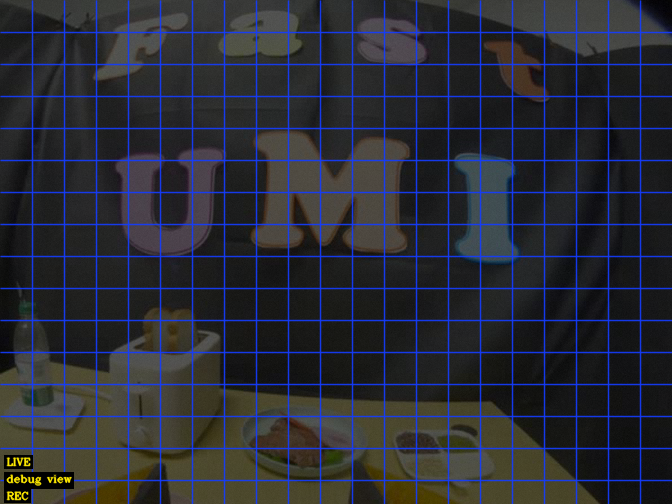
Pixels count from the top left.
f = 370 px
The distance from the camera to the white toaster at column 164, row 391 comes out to 417 millimetres.
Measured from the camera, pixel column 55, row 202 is 800 millimetres away.
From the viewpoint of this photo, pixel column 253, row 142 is 880 millimetres away.
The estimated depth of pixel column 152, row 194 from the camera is 849 millimetres.
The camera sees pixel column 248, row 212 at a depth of 862 millimetres.
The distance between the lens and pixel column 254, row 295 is 842 millimetres.
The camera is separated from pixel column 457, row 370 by 806 millimetres.
